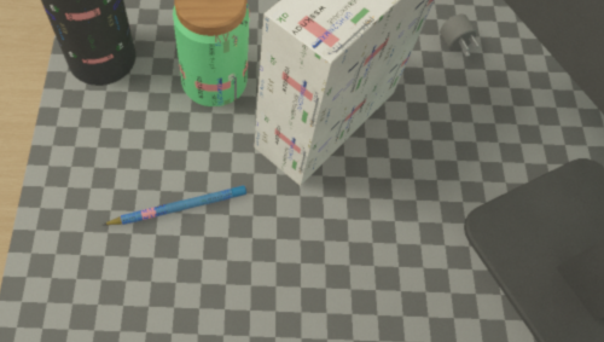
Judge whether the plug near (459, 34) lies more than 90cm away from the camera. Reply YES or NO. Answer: NO.
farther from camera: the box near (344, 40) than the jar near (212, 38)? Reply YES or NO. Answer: NO.
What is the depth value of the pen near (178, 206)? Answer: Around 56cm.
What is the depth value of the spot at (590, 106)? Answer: Around 68cm.
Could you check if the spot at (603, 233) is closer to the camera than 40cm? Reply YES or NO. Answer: NO.
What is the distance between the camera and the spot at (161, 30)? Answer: Around 66cm.
